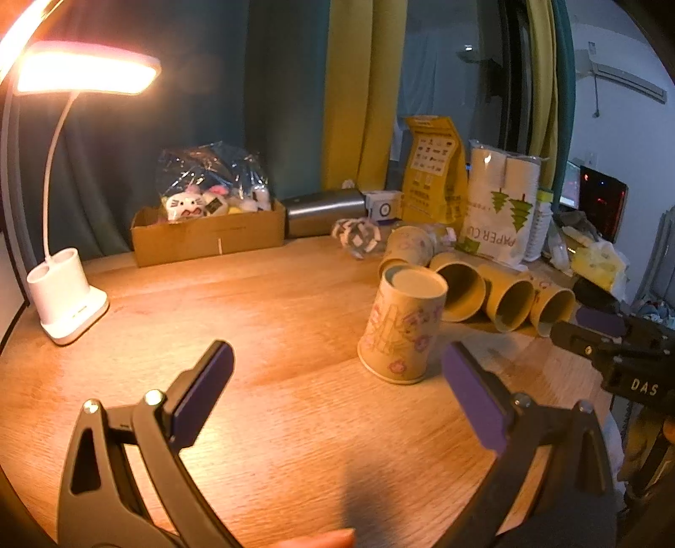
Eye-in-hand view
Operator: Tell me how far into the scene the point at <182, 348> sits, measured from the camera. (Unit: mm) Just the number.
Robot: 207
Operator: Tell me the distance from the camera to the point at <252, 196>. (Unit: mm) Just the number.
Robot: 424
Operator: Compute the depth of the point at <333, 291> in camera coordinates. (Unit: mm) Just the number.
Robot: 324
